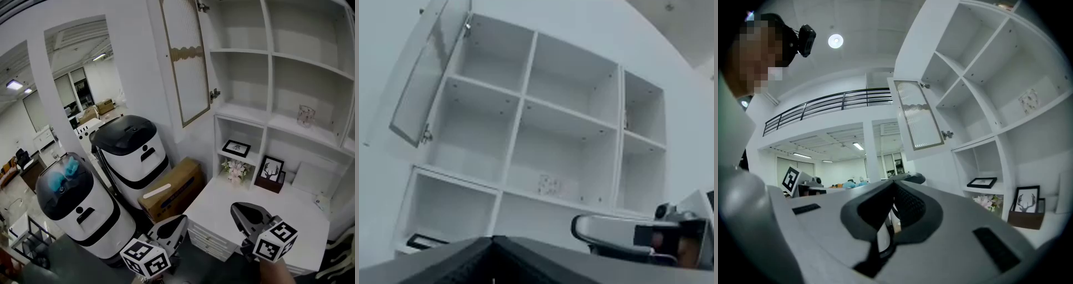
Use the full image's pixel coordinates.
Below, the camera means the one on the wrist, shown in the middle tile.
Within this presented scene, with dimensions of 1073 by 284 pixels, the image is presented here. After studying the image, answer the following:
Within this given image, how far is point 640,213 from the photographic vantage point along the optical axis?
2.712 feet

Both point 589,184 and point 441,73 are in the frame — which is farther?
point 589,184

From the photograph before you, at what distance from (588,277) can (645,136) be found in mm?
1059

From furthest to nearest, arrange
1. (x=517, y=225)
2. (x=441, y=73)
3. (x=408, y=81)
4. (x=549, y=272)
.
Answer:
(x=517, y=225) > (x=441, y=73) > (x=408, y=81) > (x=549, y=272)

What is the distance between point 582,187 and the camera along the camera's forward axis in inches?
35.93

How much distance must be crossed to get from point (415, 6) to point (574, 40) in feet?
3.105

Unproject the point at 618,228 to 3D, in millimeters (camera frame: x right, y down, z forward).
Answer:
(80, 81, 187)

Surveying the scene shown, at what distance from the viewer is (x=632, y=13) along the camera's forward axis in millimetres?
1457

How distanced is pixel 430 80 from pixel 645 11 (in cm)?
525.5

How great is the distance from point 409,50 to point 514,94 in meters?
0.407

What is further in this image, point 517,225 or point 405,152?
point 517,225

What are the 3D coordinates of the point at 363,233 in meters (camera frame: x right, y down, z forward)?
(-0.681, 0.396, 0.602)

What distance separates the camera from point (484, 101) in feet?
2.489

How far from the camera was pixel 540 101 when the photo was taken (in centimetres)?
71.0

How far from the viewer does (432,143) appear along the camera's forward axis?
2.195 ft

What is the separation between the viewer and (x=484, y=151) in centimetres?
83.4

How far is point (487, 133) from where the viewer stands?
85.1cm
